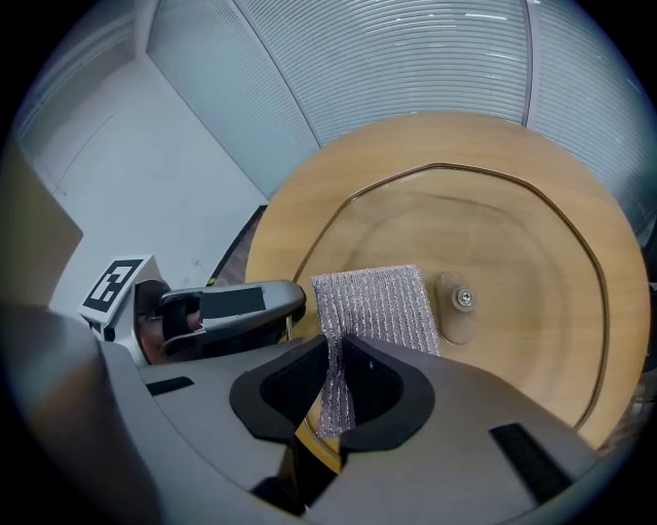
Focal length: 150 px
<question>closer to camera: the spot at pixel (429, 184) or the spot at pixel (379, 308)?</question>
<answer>The spot at pixel (379, 308)</answer>
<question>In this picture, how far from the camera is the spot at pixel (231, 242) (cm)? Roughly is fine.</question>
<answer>About 174 centimetres</answer>
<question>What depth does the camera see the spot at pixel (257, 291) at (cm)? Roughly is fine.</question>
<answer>About 11 centimetres</answer>
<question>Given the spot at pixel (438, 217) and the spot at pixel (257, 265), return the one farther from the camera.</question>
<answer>The spot at pixel (257, 265)</answer>
